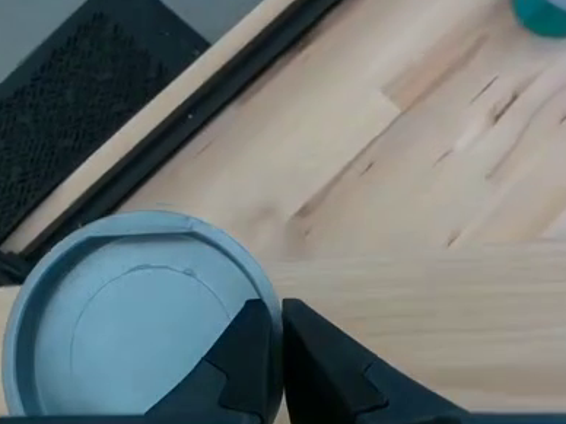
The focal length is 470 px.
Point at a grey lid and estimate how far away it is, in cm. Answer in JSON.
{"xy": [133, 295], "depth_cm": 11.4}
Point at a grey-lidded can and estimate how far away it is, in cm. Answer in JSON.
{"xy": [562, 0], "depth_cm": 33.1}
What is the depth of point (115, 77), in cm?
66.8
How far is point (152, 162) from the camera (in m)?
0.35
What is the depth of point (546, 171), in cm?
34.2
